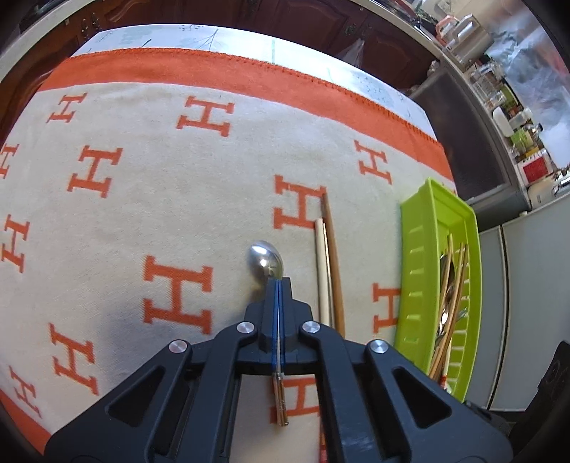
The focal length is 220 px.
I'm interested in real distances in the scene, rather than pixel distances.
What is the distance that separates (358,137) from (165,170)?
0.198 m

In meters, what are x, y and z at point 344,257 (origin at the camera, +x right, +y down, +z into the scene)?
(0.052, 0.027, 0.169)

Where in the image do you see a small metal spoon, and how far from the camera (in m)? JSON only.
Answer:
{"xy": [265, 262], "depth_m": 0.146}

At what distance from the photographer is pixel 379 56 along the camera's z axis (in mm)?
616

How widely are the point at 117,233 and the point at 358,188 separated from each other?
0.667 feet

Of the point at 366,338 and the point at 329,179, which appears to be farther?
the point at 329,179

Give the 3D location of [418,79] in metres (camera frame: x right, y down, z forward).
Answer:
(0.614, -0.640, 0.667)

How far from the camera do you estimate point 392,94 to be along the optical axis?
1.011 feet

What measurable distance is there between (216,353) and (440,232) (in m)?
0.279

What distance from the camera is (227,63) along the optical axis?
0.198 m

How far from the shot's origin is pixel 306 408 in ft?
0.401

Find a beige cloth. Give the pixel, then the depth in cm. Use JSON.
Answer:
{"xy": [178, 214], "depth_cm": 13.9}

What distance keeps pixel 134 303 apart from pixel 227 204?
0.095 metres

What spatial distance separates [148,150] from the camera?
143mm

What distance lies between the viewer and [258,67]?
0.210 m

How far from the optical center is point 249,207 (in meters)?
0.157

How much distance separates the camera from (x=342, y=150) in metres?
0.204

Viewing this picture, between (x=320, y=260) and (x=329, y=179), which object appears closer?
(x=320, y=260)

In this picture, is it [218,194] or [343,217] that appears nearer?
[218,194]
